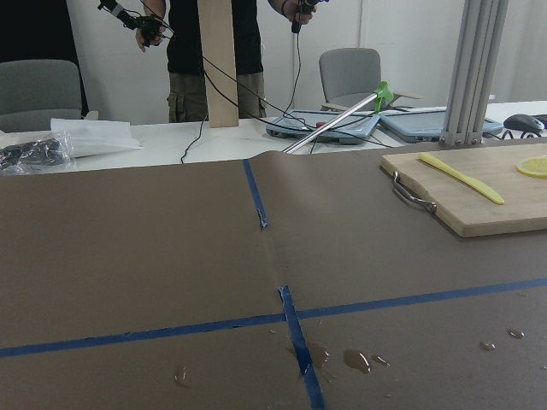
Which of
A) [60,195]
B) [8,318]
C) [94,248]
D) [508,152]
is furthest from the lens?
[508,152]

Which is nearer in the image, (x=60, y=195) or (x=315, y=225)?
(x=315, y=225)

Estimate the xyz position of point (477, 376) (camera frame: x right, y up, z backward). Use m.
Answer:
(0.144, -0.120, -0.280)

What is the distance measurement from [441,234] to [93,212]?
434 millimetres

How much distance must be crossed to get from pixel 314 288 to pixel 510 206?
27.6cm

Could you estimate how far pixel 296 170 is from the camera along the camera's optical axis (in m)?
0.64

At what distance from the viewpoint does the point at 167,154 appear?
1.05 metres

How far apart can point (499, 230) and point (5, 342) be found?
0.49 metres

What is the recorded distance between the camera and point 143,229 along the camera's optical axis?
47.9cm

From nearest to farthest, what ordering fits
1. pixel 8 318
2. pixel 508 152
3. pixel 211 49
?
1. pixel 8 318
2. pixel 508 152
3. pixel 211 49

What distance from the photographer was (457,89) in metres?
0.67

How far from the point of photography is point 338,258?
16.34 inches

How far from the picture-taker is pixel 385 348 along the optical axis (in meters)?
0.31

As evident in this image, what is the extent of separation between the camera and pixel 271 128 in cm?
115.6

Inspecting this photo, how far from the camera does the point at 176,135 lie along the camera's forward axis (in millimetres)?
1202

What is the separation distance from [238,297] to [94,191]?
33.3 centimetres

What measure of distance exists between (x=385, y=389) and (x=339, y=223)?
234 mm

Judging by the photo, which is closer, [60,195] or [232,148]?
[60,195]

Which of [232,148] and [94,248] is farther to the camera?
[232,148]

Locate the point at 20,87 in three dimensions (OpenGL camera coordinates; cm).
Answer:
(-127.7, 60.3, -198.9)

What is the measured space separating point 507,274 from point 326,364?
21.4 cm

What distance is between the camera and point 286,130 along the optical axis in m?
1.13

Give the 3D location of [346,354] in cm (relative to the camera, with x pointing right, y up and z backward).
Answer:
(5.5, -11.2, -30.2)
